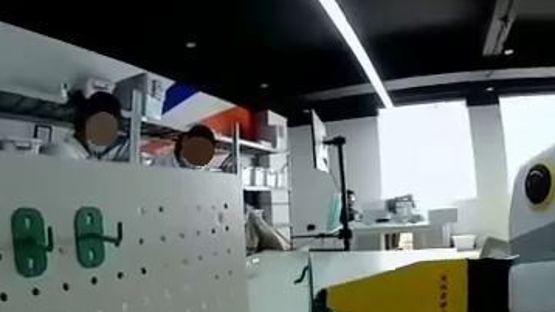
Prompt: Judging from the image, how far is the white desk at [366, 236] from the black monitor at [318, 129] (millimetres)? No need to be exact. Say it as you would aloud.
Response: Two thousand two hundred twenty millimetres.

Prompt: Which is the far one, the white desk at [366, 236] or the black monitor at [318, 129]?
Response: The white desk.

